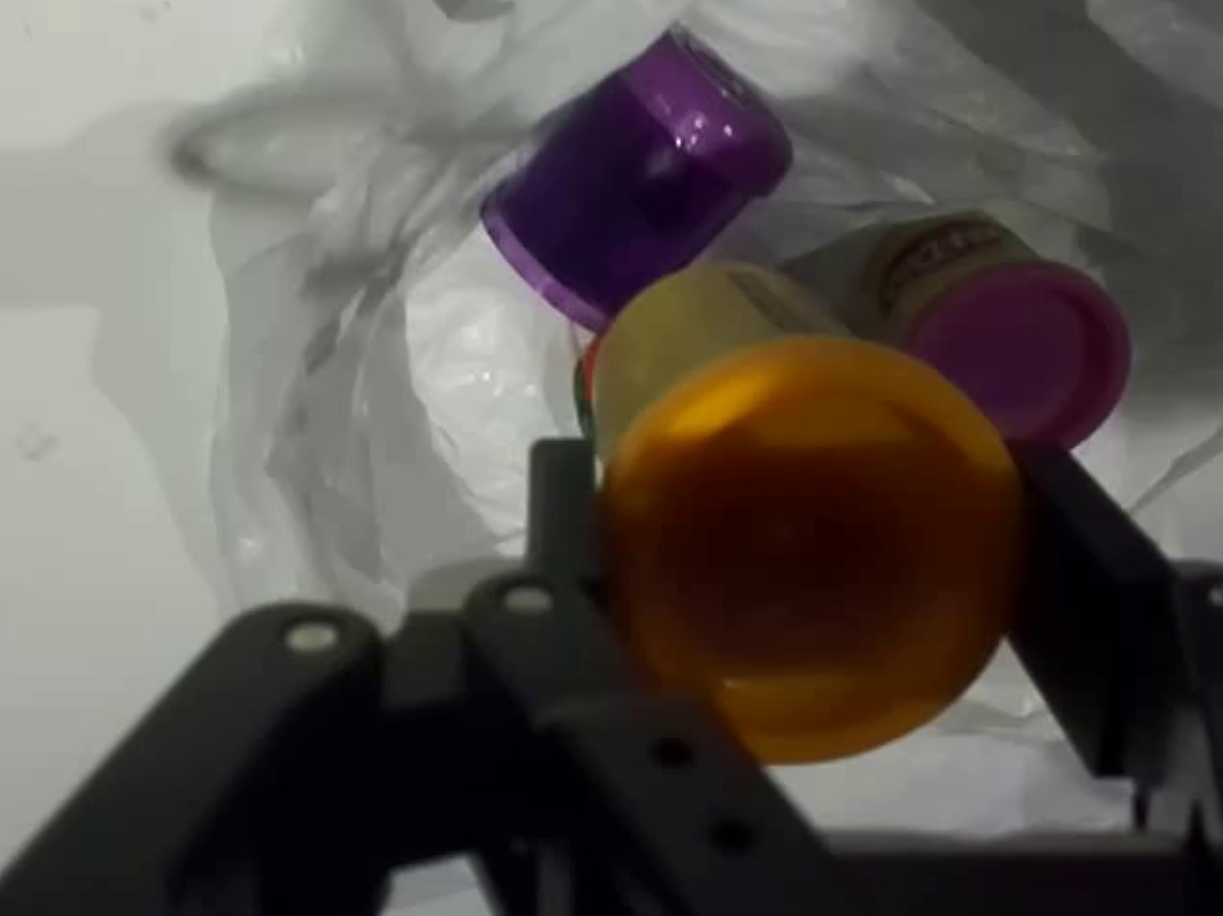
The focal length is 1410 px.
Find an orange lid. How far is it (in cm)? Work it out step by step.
Pixel: (809, 554)
Endpoints: (660, 398), (971, 680)
Size in pixels = sqrt((971 - 660)**2 + (680 - 398)**2) = 420 px
Real size ~ 4.7 cm
Distance from the camera = focal length * real size / size in pixels = 1410 * 4.7 / 420 = 15.8 cm
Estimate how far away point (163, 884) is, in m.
0.089
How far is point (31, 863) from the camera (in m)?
0.092
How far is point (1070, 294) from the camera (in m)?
0.302
